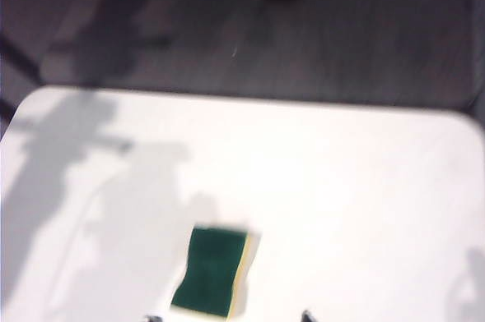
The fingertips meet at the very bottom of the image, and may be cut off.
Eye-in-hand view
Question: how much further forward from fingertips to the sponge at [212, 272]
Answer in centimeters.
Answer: Around 25.0 centimeters.

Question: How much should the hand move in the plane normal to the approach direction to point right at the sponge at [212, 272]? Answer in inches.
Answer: Left by 2.4 inches, down by 9.9 inches.

